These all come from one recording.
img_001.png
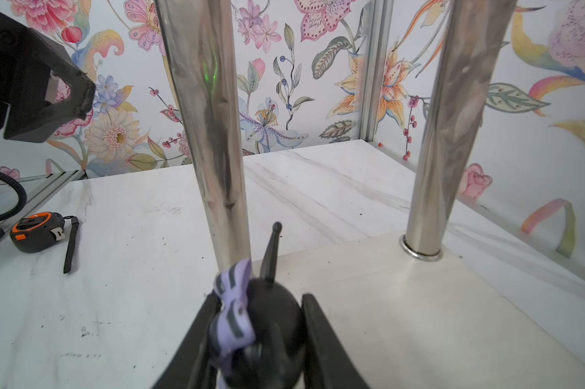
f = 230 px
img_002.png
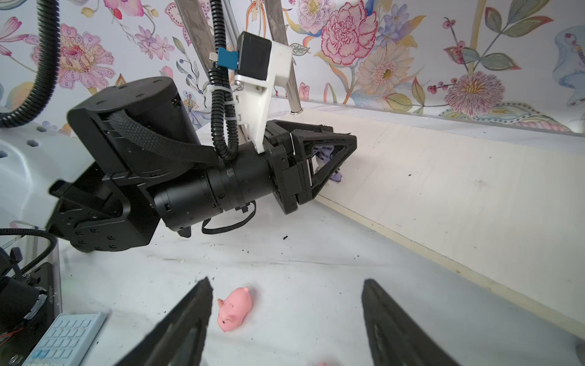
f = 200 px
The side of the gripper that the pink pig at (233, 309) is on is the left.
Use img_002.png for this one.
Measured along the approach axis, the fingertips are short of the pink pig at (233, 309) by 4 inches.
